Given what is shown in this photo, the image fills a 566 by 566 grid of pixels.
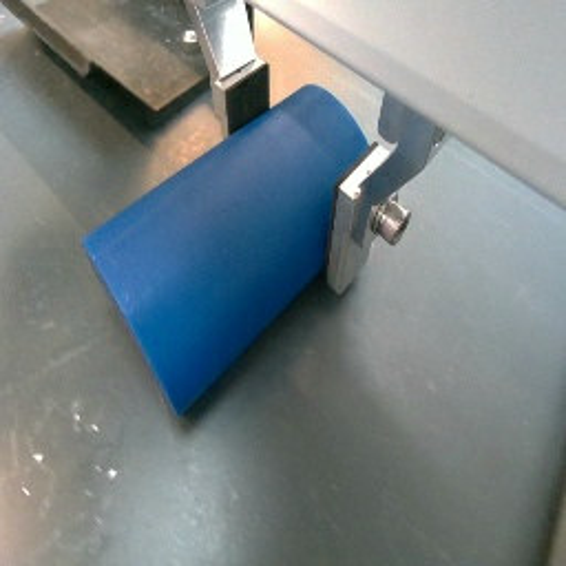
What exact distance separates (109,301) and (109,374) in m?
0.024

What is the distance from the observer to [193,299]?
11.2 centimetres

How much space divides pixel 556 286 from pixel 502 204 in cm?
3.9

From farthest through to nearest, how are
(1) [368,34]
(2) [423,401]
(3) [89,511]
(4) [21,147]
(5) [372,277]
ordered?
(4) [21,147] → (5) [372,277] → (2) [423,401] → (3) [89,511] → (1) [368,34]

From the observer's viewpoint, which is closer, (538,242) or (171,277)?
(171,277)

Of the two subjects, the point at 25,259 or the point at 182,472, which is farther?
the point at 25,259

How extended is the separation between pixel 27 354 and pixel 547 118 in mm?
154

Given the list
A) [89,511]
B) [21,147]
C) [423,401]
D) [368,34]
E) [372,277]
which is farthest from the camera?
[21,147]

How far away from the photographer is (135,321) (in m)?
0.106

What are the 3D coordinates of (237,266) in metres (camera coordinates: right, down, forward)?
(-0.013, -0.004, 0.119)

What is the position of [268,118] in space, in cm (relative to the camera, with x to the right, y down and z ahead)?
(-0.3, -5.2, 14.6)

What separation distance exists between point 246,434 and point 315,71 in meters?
0.174

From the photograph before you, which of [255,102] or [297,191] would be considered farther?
[255,102]

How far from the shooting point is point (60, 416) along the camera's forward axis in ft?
0.375

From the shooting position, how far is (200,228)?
117mm

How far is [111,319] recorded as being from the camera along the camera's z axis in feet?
0.431

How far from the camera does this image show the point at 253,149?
0.439 ft

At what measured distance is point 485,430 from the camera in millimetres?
121

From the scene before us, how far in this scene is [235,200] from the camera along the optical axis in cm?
12.3

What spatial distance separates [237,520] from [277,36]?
222 mm

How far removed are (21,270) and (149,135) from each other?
0.253ft

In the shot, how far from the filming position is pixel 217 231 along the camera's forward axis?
0.118 meters

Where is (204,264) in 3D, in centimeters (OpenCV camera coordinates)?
(-2.4, -0.5, 11.4)
